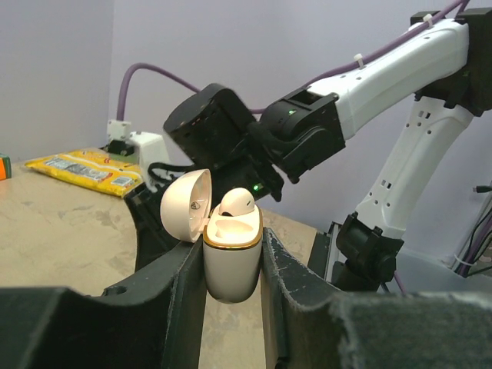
What distance separates the earbud at pixel (238, 201) from the cream charging case at pixel (231, 237)? 24 mm
How far should the jaws open to grab the earbud? 14 mm
Need to know the nearer one: the earbud or the lid. The lid
